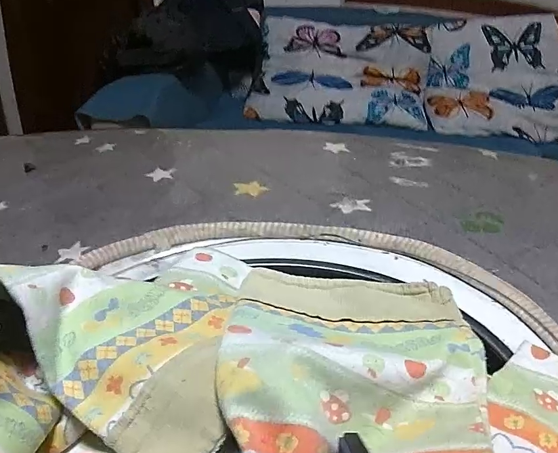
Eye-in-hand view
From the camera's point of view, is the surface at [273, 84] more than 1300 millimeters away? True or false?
true

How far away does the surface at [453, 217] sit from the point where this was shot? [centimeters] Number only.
31.7

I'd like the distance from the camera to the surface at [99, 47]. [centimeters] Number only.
221.5

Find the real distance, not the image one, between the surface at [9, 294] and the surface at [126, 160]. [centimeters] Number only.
28.2

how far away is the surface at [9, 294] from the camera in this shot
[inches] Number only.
6.6

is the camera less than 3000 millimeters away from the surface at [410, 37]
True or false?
true

